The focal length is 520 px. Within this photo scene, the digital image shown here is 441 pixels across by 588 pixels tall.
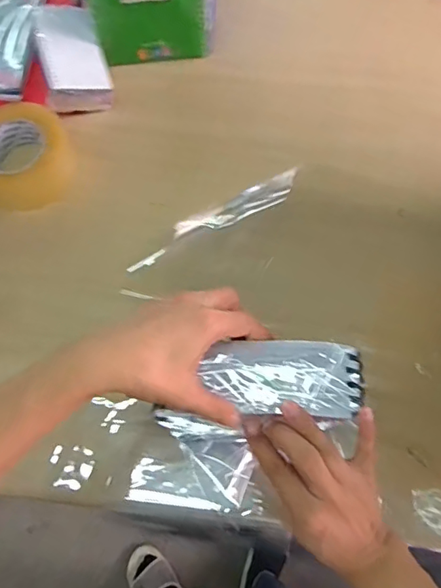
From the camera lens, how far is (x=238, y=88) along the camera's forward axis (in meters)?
0.800

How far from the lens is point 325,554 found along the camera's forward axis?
0.391 m

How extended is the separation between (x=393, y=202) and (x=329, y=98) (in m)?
0.230

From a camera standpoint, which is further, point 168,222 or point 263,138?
point 263,138

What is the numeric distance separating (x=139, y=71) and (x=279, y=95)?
214mm

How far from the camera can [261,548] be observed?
136.2cm

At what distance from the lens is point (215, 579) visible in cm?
142.8

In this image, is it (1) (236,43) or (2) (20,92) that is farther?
(1) (236,43)

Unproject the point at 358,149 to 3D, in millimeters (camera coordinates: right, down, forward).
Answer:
(198, -207, 741)

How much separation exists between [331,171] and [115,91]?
32.5 centimetres

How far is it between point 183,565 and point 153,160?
122.6 centimetres

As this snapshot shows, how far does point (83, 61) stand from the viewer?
0.707 metres

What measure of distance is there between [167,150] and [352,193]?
259 millimetres

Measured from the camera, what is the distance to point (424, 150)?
0.709 m

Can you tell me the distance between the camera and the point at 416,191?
66.5 cm

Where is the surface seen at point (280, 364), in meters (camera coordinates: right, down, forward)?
(0.047, 0.054, 0.400)

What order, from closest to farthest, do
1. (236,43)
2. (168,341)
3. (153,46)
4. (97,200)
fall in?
1. (168,341)
2. (97,200)
3. (153,46)
4. (236,43)

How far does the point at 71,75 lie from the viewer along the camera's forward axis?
702 mm

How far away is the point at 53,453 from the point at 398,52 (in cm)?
77.8

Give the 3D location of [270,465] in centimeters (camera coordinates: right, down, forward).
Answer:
(3.8, 12.9, 39.2)

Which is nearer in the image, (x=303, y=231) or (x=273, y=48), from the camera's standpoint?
(x=303, y=231)

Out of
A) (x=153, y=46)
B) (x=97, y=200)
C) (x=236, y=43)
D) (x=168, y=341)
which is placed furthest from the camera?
(x=236, y=43)

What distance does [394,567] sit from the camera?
392 millimetres
